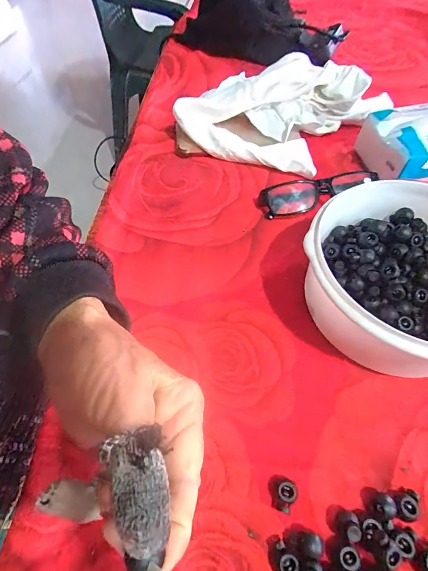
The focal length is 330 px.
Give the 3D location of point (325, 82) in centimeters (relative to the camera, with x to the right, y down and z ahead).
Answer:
(14.6, -26.5, 43.3)

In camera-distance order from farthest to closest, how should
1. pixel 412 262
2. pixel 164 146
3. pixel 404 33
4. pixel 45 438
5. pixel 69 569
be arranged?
1. pixel 404 33
2. pixel 164 146
3. pixel 412 262
4. pixel 45 438
5. pixel 69 569

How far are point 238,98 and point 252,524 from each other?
17.69 inches

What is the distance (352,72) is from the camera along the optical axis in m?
0.44

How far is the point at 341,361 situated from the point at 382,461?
76 mm

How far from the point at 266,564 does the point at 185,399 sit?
12.6 centimetres

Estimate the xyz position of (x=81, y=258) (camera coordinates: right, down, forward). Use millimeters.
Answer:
(-91, -19, 228)

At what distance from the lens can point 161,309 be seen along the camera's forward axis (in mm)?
301

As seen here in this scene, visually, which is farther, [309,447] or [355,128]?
[355,128]

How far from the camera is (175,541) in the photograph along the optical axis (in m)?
0.14

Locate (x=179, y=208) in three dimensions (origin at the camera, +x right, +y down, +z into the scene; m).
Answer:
(-0.039, -0.086, 0.369)

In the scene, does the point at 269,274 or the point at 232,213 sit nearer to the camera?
the point at 269,274

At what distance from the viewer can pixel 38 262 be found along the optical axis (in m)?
0.21

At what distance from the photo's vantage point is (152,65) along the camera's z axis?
0.88 metres

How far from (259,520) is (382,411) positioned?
120 mm

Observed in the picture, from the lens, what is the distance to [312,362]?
280mm

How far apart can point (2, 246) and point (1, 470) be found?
0.448 ft

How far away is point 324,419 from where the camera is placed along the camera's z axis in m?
0.25

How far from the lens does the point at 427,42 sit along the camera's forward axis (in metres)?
0.63

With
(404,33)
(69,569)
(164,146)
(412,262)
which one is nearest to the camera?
(69,569)

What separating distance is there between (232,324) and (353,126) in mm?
350

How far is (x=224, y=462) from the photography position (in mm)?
235

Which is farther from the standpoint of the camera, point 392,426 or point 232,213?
point 232,213
